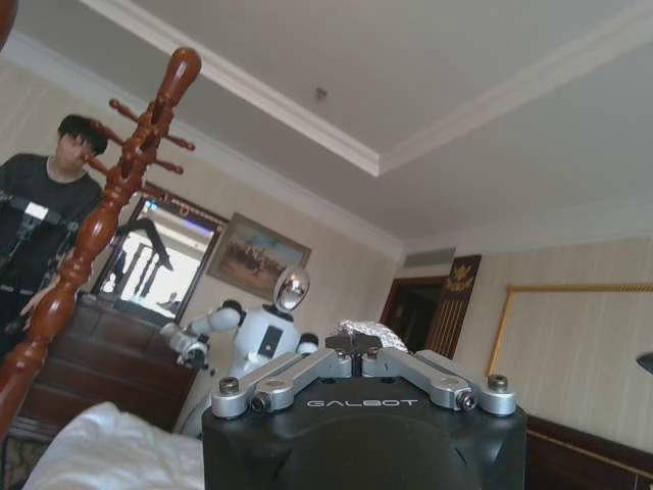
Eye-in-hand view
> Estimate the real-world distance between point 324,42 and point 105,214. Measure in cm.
Looks like 161.8 centimeters.
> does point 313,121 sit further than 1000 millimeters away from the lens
Yep
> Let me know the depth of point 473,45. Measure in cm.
Its depth is about 185.6 centimeters.
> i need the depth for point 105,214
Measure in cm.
Close to 108.6 centimeters.
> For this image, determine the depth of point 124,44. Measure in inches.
104.6 inches from the camera.
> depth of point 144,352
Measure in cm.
It's 283.5 centimeters away.
